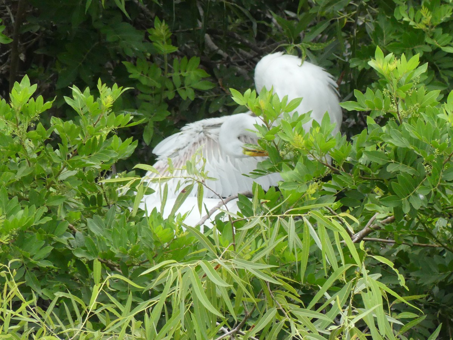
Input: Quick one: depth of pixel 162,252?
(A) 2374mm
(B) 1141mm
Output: (B)
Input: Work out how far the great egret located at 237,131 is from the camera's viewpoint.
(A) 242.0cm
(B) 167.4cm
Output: (B)
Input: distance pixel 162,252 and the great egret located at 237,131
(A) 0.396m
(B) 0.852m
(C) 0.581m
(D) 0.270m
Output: (C)
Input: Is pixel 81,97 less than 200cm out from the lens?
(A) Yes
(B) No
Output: (A)
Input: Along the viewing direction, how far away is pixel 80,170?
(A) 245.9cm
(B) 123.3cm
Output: (B)
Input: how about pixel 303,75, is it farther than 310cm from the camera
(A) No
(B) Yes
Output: (A)
